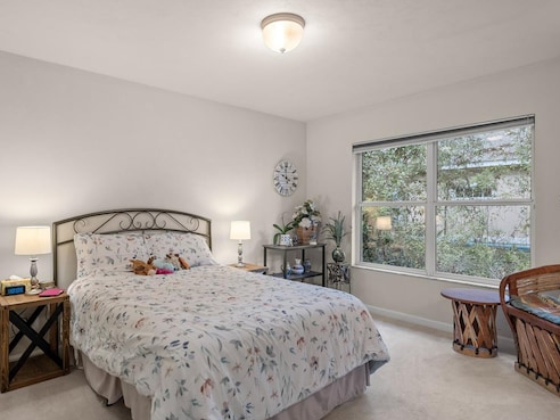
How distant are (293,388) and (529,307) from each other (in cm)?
203

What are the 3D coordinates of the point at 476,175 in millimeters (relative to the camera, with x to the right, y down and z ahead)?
(2064, -358, 3970)

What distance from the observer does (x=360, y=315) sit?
2.50 metres

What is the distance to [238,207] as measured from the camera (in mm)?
4599

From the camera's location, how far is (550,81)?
338 centimetres

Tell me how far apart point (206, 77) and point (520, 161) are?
125 inches

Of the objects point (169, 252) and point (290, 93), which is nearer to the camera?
point (169, 252)

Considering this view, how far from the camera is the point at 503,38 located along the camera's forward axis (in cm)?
294

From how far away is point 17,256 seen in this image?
2.90m

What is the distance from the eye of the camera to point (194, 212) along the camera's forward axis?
4145mm

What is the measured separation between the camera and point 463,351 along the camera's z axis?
3.35 meters

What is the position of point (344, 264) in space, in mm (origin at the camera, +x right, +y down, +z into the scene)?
(840, 727, 4824)

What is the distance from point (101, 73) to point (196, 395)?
314 centimetres

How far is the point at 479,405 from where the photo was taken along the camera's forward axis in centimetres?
246

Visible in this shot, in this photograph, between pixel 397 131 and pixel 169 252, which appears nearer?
pixel 169 252

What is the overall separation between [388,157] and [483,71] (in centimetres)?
140

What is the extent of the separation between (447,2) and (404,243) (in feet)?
9.14

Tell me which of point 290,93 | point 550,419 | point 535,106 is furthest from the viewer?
point 290,93

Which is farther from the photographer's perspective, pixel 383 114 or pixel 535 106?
pixel 383 114

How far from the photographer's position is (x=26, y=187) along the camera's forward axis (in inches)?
116

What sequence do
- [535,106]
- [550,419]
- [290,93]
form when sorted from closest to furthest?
1. [550,419]
2. [535,106]
3. [290,93]

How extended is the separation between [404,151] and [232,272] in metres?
2.66

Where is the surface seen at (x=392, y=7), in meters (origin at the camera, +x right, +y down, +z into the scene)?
(0.72, -1.32, 2.42)
